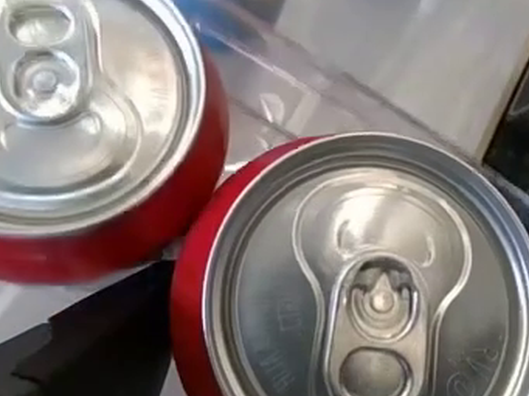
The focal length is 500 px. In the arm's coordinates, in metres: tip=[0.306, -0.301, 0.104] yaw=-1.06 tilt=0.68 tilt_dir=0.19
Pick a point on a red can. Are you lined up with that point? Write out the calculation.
Red can: pixel (369, 300)
Spot straight below the gripper: (347, 284)
Error right in the image ≈ -0.007 m, after correcting for the viewing angle (in raw pixels, the point is right of the landing spot)
Error up in the image ≈ -0.006 m
Image right, in the arm's axes = (cos(yaw), sin(yaw)) = (cos(-1.06), sin(-1.06)) = (0.489, -0.872)
Image up, in the arm's axes = (-sin(yaw), cos(yaw)) = (0.872, 0.489)
Move = error right × image right + error up × image up = -0.007 × (0.489, -0.872) + (-0.006) × (0.872, 0.489) = (-0.009, 0.003) m
Goal = tip + move = (0.306, -0.301) + (-0.009, 0.003) = (0.297, -0.298) m
Length of the move = √((-0.009)² + 0.003²) = 0.009 m
Lined up (within 0.02 m)? 0.009 < 0.02, so yes
